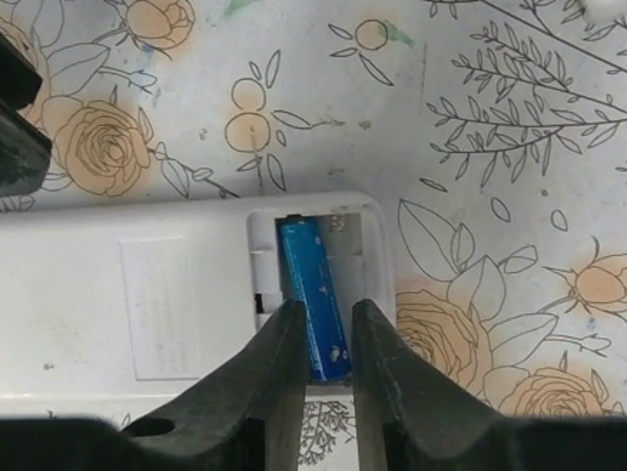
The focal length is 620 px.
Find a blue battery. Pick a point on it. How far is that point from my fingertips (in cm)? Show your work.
Where the fingertips would meet: pixel (327, 314), depth ≈ 14.9 cm
Blue battery: pixel (301, 241), depth ≈ 15.8 cm
Ahead = object depth - fingertip depth = 15.8 - 14.9 = 0.9 cm
Right of the fingertips ≈ -0.7 cm
Down from the fingertips ≈ -1.7 cm
Total distance = sqrt(ahead^2 + right^2 + down^2) = sqrt(0.9^2 + (-0.7)^2 + (-1.7)^2) = 2.0 cm
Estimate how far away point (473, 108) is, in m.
0.162
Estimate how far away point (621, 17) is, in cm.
15.4
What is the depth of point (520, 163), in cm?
16.2
